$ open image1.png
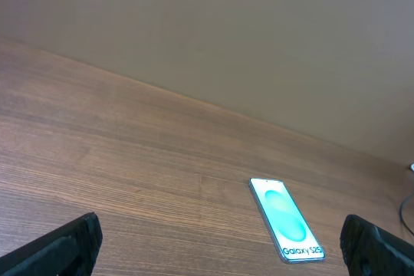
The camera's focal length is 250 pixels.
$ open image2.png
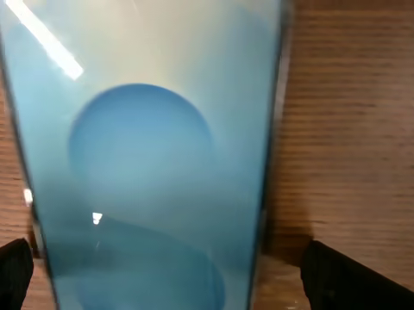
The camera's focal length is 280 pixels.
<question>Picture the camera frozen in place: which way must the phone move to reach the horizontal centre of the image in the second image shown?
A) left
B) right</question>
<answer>B) right</answer>
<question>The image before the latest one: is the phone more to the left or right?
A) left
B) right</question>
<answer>B) right</answer>
